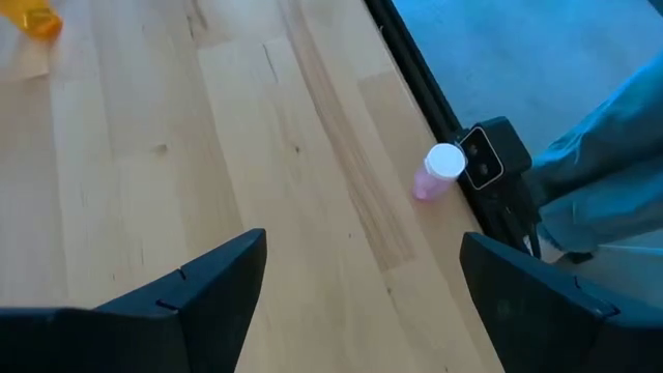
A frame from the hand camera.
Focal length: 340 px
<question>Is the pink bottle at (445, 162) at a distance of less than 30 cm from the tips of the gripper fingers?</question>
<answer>Yep.</answer>
